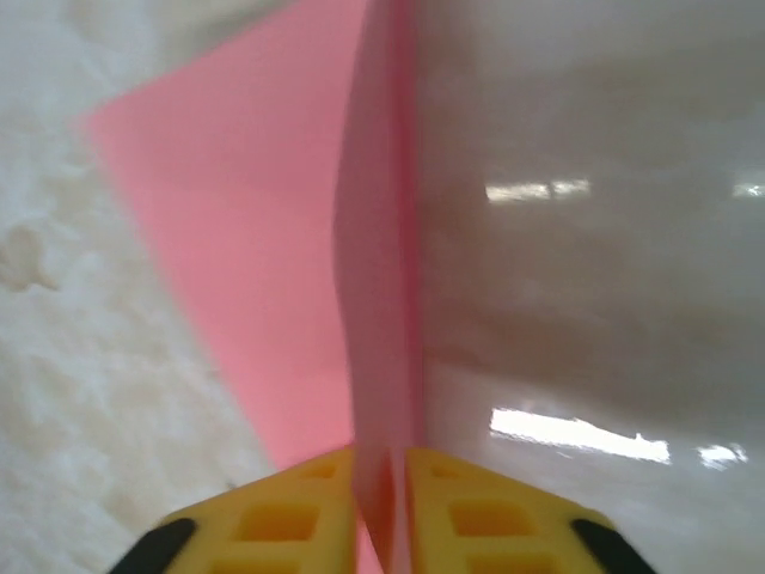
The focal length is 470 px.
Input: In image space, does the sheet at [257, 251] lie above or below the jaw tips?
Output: above
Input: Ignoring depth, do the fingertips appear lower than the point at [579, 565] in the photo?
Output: no
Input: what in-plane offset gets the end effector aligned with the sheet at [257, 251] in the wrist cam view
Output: left 3.5 cm, up 2.6 cm
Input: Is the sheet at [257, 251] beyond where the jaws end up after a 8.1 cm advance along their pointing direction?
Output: no
